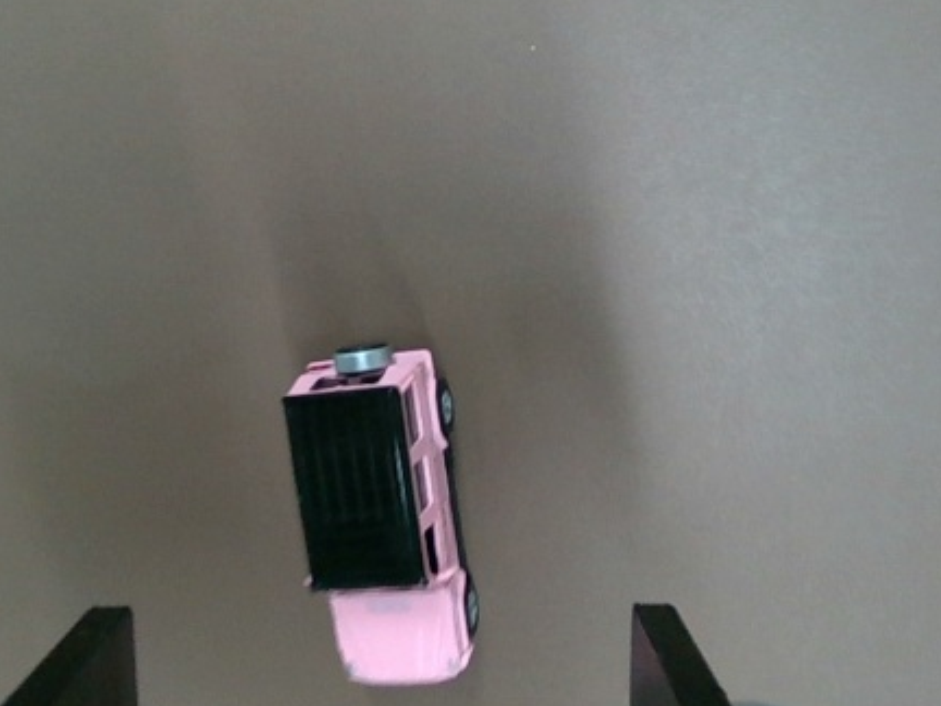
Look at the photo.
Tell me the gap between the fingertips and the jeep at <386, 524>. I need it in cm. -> 12.4
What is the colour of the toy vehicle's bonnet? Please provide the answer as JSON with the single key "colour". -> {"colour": "pink"}
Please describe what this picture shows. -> The picture shows a small pink toy off-road vehicle with a black roof resting on a plain greyish-brown surface, with the two dark jaws of a gripper visible at the lower edge.
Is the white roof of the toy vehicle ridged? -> The roof of the toy vehicle is black rather than white, and it does appear ridged.
